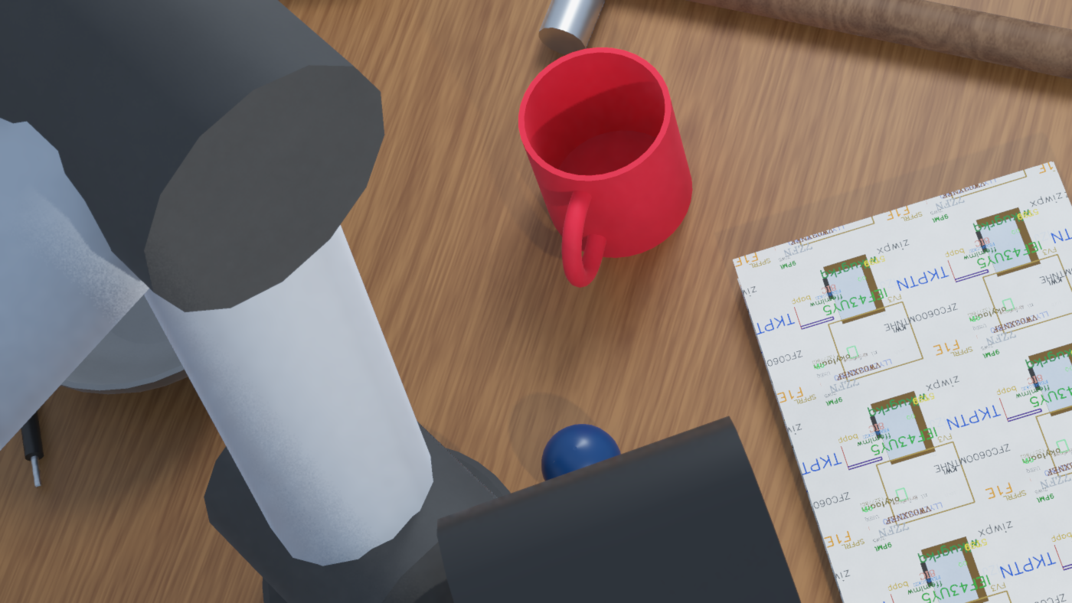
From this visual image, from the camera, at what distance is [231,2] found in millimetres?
831

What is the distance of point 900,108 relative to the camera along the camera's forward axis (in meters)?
1.321

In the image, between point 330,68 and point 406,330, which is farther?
point 406,330

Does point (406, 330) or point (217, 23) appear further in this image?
point (406, 330)

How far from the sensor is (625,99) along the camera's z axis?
131.1 centimetres

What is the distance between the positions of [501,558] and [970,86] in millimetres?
805

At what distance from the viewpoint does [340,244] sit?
0.952 meters

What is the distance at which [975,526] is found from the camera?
118.8 centimetres

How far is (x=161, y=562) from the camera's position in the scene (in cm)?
128.2

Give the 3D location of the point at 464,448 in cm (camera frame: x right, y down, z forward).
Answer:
(-3.6, 7.4, 127.9)

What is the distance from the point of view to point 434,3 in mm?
1405

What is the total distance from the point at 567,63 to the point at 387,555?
0.299m

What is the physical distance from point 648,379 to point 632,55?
0.163 metres

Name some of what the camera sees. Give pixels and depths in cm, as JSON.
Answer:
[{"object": "plug", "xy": [33, 446], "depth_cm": 131.5}]

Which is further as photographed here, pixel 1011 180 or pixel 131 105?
pixel 1011 180

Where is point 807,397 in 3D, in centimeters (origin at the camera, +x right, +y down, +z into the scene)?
(13.2, 4.7, 123.3)

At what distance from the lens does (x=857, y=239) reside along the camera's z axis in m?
1.266

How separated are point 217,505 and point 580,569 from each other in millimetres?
618
